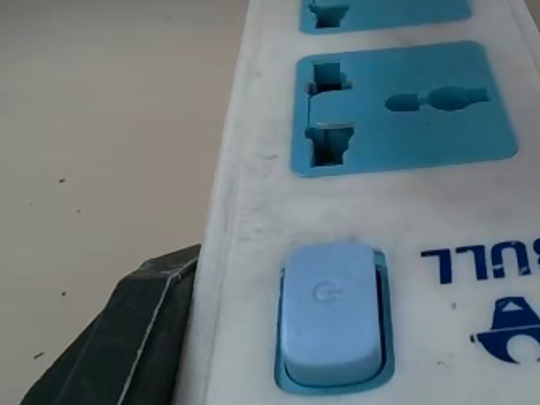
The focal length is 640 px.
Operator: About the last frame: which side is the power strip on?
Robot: Right
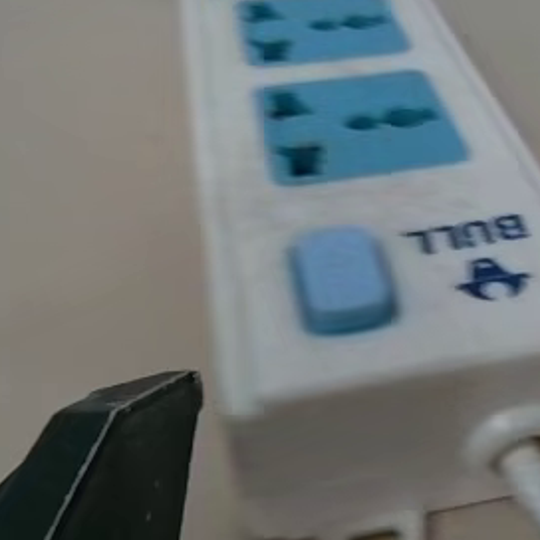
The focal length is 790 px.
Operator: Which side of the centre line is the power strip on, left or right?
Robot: Right
